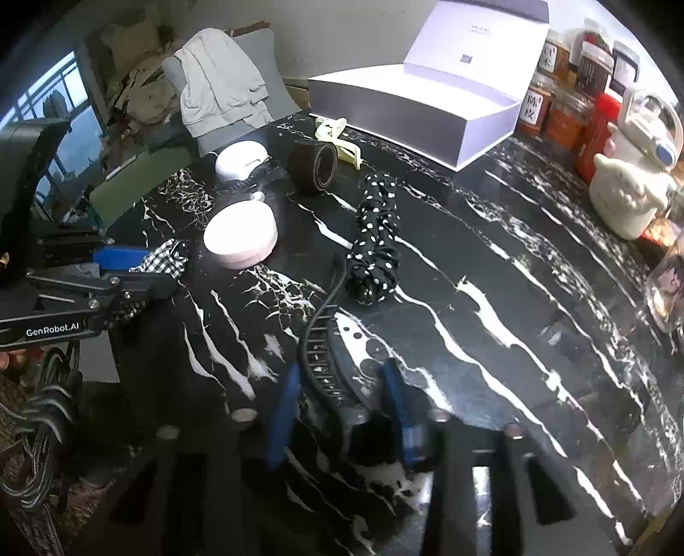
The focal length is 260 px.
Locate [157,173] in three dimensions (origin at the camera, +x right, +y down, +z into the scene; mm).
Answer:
(-669, -453, 719)

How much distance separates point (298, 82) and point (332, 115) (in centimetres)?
86.1

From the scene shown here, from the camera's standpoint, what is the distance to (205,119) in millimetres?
630

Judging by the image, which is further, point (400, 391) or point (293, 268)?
point (293, 268)

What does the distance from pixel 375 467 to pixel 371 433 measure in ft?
0.057

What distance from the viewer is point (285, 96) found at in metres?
0.775

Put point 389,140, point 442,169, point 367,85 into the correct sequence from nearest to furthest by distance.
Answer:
point 442,169 → point 389,140 → point 367,85

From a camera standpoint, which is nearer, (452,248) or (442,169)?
(452,248)

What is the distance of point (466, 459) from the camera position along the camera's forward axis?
6.3 cm

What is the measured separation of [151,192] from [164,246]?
171 mm

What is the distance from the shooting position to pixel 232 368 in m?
0.134

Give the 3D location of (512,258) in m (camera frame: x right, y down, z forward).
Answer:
(0.127, -0.028, 0.162)

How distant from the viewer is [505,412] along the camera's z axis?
0.111 metres

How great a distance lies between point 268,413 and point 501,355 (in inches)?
5.17

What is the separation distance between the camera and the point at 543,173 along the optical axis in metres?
0.228

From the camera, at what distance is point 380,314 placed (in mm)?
146

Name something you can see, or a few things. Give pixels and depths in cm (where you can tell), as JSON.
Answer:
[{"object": "white kettle", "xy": [633, 188]}, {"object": "dotted hair clip", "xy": [378, 240], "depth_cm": 14.9}]

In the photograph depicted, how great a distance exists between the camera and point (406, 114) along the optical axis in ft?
0.694
